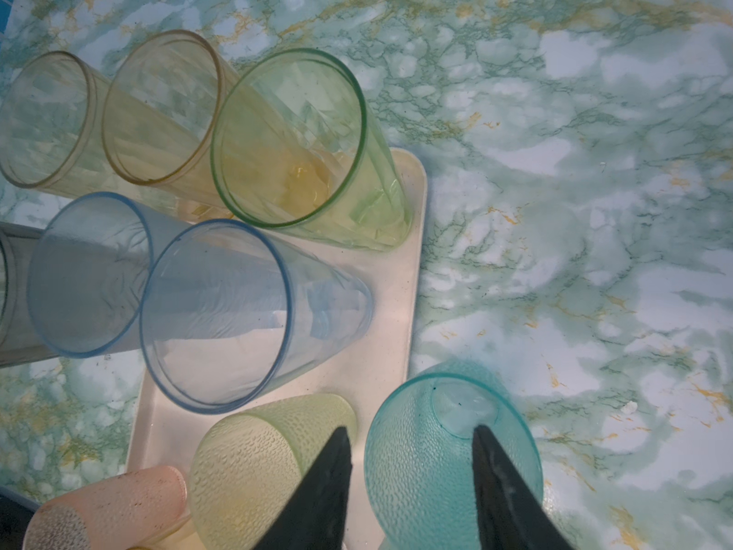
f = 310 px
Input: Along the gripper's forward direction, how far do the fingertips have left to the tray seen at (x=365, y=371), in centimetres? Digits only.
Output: 13.8
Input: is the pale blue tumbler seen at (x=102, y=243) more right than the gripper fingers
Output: nope
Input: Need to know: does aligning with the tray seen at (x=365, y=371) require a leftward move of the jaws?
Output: yep
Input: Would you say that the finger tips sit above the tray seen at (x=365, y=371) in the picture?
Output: nope
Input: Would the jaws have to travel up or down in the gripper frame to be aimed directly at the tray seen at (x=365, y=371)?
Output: down
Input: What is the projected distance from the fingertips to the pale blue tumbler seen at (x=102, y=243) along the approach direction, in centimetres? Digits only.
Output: 10.4
